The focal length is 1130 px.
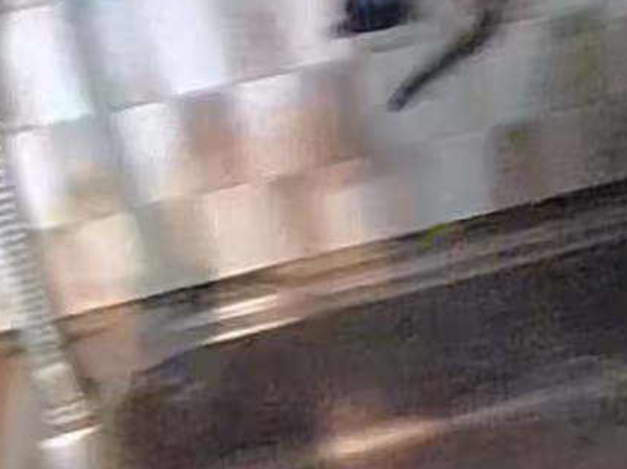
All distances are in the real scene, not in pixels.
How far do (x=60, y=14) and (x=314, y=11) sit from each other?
0.450ft

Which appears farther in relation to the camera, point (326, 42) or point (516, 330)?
point (516, 330)

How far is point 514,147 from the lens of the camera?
2.410 ft

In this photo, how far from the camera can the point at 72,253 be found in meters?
0.755

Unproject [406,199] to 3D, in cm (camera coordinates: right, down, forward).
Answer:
(6.1, -2.3, 74.0)

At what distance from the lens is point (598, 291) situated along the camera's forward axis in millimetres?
795

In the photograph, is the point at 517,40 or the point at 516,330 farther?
the point at 516,330

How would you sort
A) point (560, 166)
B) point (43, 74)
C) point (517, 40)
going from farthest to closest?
point (560, 166) > point (517, 40) > point (43, 74)

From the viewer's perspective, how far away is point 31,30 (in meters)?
0.581

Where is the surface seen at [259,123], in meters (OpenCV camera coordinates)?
(-0.032, -0.065, 0.671)

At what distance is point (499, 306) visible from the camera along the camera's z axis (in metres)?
0.800

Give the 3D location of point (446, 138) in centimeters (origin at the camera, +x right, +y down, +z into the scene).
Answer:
(8.4, -6.1, 71.5)

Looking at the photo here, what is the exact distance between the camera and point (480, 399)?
0.815 m

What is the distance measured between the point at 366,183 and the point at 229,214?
90 millimetres

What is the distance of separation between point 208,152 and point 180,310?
11.6 centimetres

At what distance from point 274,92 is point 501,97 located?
0.481ft

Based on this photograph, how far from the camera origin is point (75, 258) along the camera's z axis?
0.758 metres

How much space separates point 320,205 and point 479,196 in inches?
4.42

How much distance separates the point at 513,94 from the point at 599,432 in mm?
270

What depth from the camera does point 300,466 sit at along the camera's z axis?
0.801 meters

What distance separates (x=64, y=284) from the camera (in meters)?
0.761

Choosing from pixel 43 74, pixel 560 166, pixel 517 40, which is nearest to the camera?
pixel 43 74

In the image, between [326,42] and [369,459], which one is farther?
[369,459]
